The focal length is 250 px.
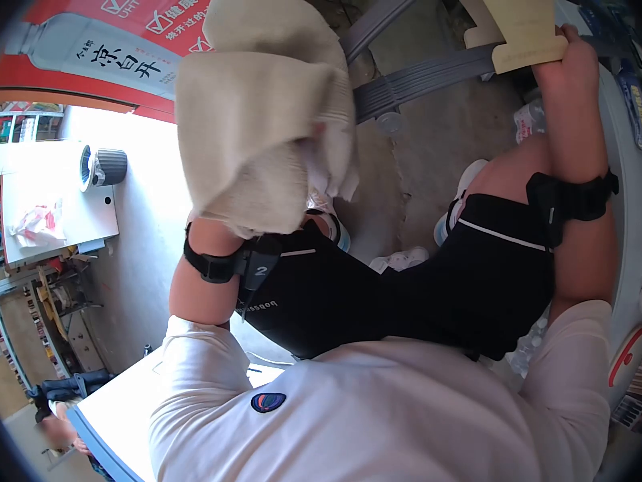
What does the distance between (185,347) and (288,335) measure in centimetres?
17.0

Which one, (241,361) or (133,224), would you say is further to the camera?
(133,224)

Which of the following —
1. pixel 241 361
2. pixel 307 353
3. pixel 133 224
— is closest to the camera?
pixel 241 361

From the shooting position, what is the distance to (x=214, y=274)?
9.46 inches

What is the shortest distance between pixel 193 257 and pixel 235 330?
0.857m

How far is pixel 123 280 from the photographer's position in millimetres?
1000

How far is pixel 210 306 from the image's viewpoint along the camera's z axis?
0.905 feet

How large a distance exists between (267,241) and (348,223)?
518 mm

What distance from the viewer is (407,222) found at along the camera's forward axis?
717mm

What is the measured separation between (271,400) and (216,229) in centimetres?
17.7

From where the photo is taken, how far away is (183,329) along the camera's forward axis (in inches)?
10.53

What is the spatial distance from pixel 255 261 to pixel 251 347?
0.838m

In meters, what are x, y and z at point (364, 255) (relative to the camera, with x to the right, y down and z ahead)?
(0.137, 0.044, 0.764)

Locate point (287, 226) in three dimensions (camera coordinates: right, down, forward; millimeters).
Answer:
(-27, -11, 195)

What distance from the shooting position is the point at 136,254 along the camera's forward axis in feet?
3.270

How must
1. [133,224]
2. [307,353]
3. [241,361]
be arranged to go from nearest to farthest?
[241,361], [307,353], [133,224]

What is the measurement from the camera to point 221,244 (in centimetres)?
22.5

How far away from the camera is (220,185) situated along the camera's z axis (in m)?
0.141

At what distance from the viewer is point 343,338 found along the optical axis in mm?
354

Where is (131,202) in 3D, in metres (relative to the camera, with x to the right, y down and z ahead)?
(-0.951, -0.186, 0.951)

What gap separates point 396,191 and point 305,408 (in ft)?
2.159
